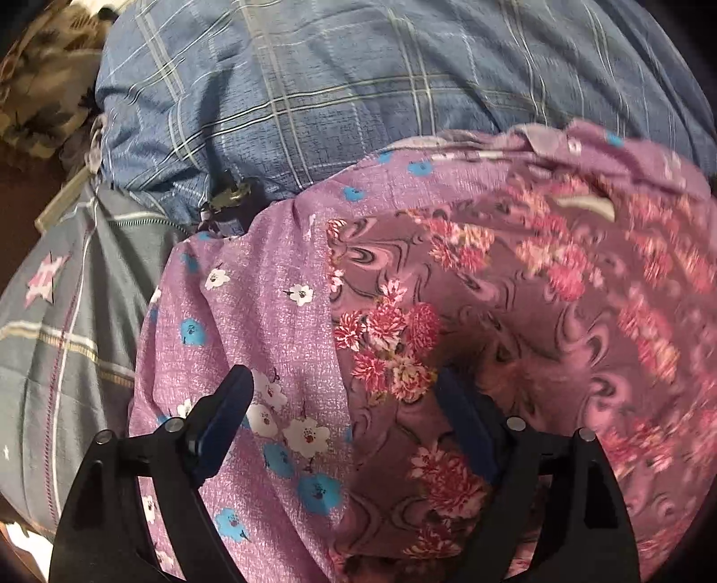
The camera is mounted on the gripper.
- The point at column 270, row 342: less than 90 mm from camera?
- no
- I'd like the distance from the camera to the point at column 150, row 241. In mm, please.
- roughly 246 mm
- Does the point at column 530, row 127 appear deeper in the image than the point at column 261, row 182?
- no
- Which sits further from the lens, the point at column 536, row 338 or the point at column 538, row 247?
- the point at column 538, row 247
- Please tell me the depth of the point at column 385, row 226 as seen from the camera. In mm, please.
- roughly 168 mm
- Tell me how far it is between the point at column 385, row 226 and the point at column 261, row 182. In mm, please.
- roughly 191 mm
